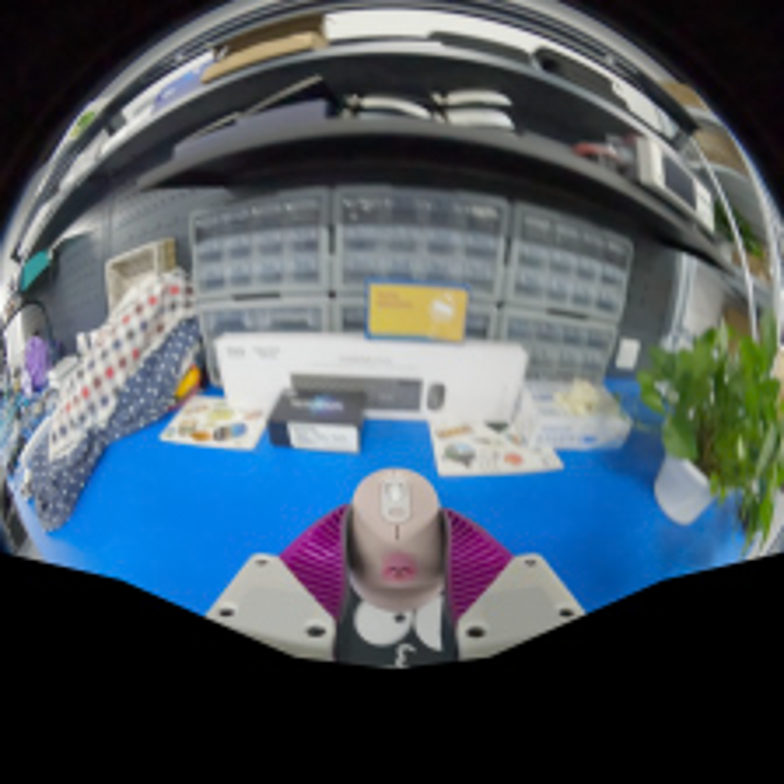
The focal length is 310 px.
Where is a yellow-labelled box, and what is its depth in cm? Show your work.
Position in the image: (414, 313)
Edge pixels: (367, 308), (462, 313)
Apparent size = √((462 − 367)² + (313 − 308)²) = 95 px
Actual size ≈ 14.2 cm
Distance from the camera = focal length × actual size / apparent size = 310 × 14.2 / 95 = 46.3 cm
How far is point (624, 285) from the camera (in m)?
0.459
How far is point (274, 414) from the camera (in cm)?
44.7
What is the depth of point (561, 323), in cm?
51.6
